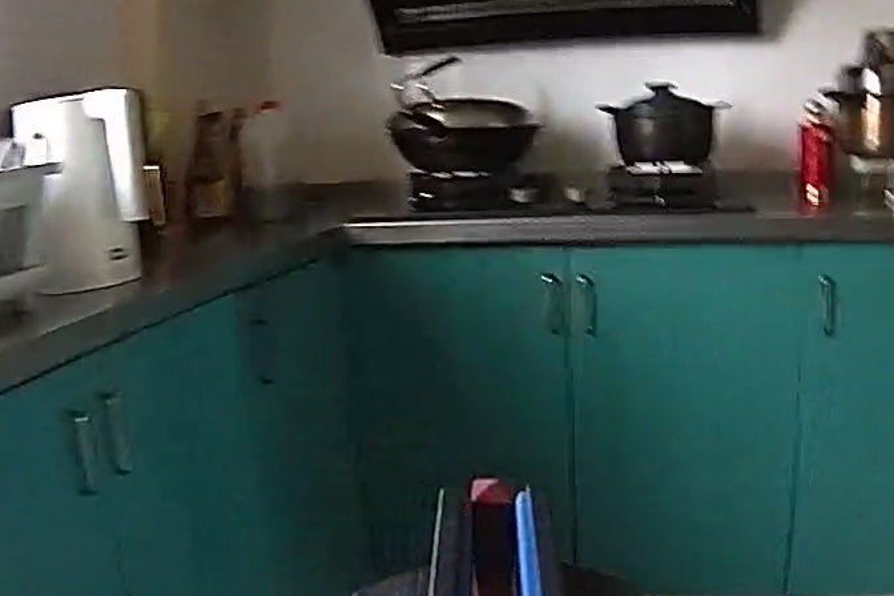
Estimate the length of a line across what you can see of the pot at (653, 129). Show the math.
Actual size ≈ 19.8 cm
Edges: (613, 122), (713, 125)
Size in the image = √((713 - 613)² + (125 - 122)²) = 100 px
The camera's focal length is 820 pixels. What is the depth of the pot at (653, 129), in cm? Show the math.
Depth = focal length × actual size / size in the image = 820 × 19.8 / 100 = 162.4 cm
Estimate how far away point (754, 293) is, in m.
1.373
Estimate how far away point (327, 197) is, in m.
1.858
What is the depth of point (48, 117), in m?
0.872
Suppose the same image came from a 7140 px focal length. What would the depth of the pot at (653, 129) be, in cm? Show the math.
Depth = focal length × actual size / size in the image = 7140 × 19.8 / 100 = 1413.7 cm
